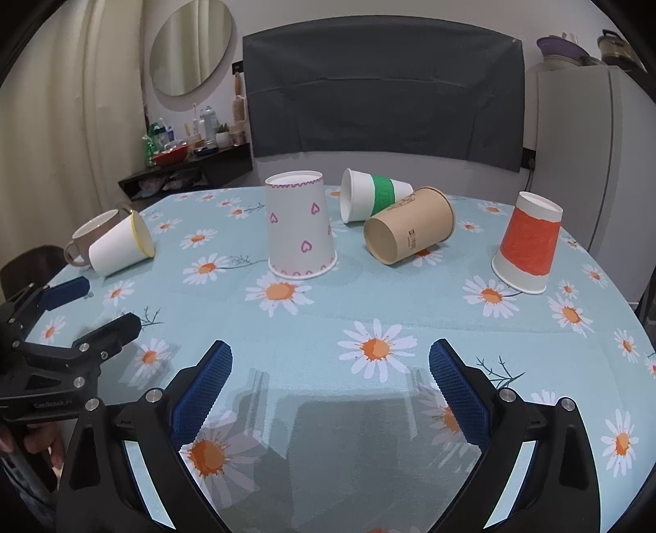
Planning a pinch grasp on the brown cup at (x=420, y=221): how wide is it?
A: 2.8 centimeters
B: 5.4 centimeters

B

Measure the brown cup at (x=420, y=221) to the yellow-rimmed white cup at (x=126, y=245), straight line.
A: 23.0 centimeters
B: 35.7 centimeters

B

